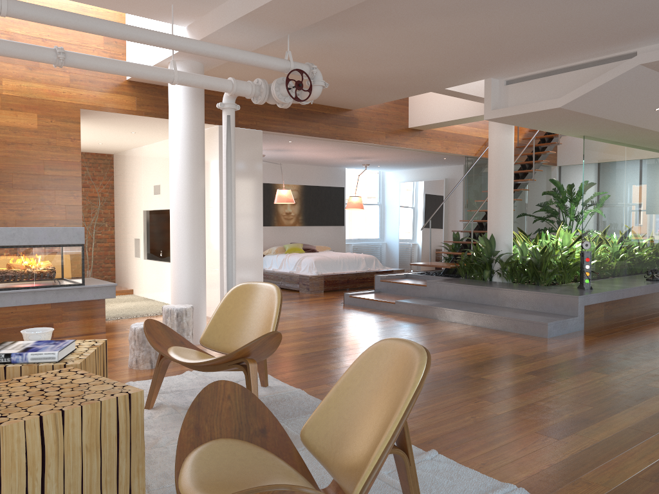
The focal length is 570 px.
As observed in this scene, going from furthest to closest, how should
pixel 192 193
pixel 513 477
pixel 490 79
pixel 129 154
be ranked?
pixel 129 154
pixel 490 79
pixel 192 193
pixel 513 477

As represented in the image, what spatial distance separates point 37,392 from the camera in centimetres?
208

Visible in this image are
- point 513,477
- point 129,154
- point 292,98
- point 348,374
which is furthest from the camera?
point 129,154

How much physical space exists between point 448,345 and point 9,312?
4.11 meters

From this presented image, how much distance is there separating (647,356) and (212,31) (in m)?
4.51

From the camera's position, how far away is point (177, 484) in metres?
1.71

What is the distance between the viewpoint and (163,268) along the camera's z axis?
26.0ft

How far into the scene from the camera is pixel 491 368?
445 centimetres

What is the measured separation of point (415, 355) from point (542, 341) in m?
4.09

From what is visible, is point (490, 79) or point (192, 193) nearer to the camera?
point (192, 193)

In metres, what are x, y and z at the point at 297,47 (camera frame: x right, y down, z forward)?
(-0.29, -1.78, 5.09)

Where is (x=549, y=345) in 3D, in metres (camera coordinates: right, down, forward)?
(2.04, 0.92, 5.30)

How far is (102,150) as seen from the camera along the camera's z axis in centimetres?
887

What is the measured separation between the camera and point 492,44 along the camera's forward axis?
500 centimetres

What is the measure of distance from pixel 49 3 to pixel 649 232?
8.46m

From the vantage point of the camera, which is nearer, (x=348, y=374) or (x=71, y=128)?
(x=348, y=374)

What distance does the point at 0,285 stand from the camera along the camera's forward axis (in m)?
5.26

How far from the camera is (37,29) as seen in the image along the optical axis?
17.7 ft

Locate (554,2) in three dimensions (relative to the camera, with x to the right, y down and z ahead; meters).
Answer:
(1.60, -1.74, 4.05)

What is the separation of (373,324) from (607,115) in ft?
11.1

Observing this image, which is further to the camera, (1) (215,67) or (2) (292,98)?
(1) (215,67)

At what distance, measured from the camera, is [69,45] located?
5.57m

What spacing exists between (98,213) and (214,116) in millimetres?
3359
